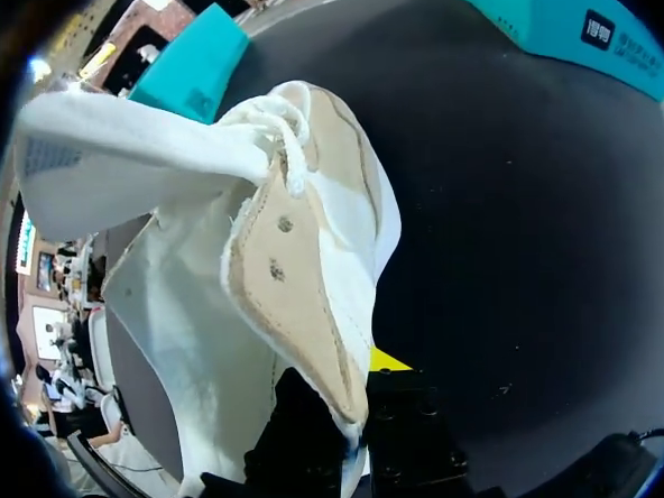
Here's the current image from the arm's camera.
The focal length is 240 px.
Operator: Figure out whether pixel x=361, y=64 or pixel x=444, y=343 is nearer the camera.
[A] pixel x=444, y=343 [B] pixel x=361, y=64
Robot: A
Operator: Along the viewing direction, how far away is pixel x=469, y=361?
[A] 11 centimetres [B] 8 centimetres [C] 17 centimetres
Robot: A
Operator: Depth estimate for pixel x=464, y=383, please.
[A] 11 centimetres [B] 18 centimetres
Robot: A
Operator: Compute the depth of pixel x=439, y=257 in camera coordinates.
[A] 26 centimetres [B] 13 centimetres [C] 4 centimetres [D] 7 centimetres
Robot: B
